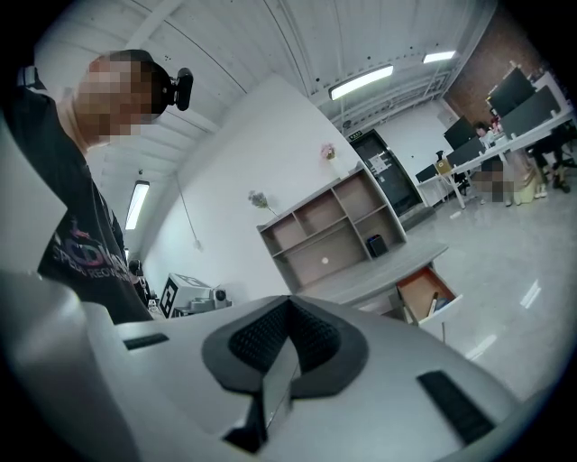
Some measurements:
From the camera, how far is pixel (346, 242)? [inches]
36.8in.

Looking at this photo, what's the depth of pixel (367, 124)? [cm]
252.9cm.

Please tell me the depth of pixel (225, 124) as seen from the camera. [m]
1.286m.

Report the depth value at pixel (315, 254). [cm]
102.1cm.

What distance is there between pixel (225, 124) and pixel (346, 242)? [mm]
1766mm.

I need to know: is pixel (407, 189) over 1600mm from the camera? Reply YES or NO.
YES.

